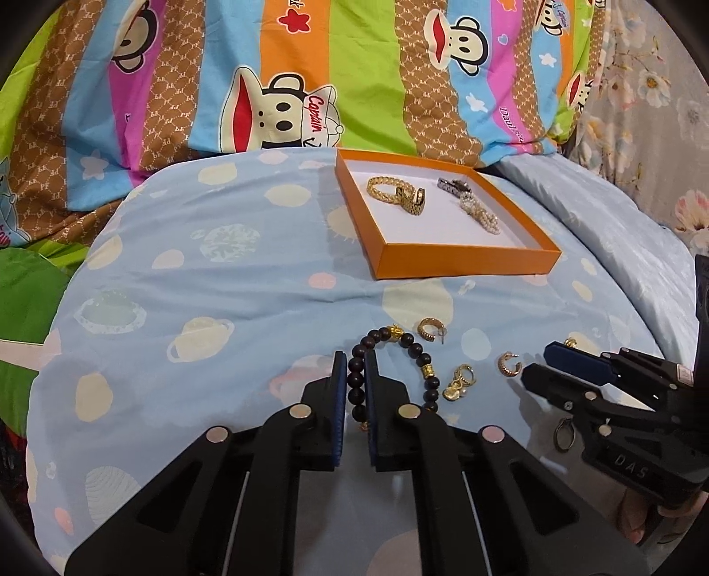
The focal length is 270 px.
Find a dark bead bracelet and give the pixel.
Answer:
(412, 350)

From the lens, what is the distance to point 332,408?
8.2cm

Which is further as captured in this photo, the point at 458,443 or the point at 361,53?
the point at 361,53

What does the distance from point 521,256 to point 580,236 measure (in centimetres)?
26.3

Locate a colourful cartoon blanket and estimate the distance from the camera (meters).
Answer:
(284, 67), 0.346 meters

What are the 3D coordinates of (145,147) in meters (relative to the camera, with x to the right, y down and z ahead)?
(-0.371, -0.248, 0.330)

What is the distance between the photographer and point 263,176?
0.954 feet

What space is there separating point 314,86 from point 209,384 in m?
0.480

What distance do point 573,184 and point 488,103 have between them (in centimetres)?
28.8

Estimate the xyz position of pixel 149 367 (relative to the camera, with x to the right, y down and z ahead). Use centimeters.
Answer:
(-12.0, 4.7, 12.2)

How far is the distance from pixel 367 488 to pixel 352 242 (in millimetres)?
180

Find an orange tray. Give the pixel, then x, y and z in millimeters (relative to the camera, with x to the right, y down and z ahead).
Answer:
(465, 259), at (87, -22, 199)

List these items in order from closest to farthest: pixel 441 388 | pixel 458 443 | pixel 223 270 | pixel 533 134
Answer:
pixel 458 443 → pixel 441 388 → pixel 223 270 → pixel 533 134

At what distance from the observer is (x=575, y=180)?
0.521 m

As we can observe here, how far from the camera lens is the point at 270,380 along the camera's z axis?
0.444ft

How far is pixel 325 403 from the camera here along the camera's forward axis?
8.5 centimetres

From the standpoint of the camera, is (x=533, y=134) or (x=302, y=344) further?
(x=533, y=134)

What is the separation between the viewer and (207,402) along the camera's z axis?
119mm

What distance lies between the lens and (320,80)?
1.242 ft

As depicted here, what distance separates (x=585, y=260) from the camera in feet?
0.956
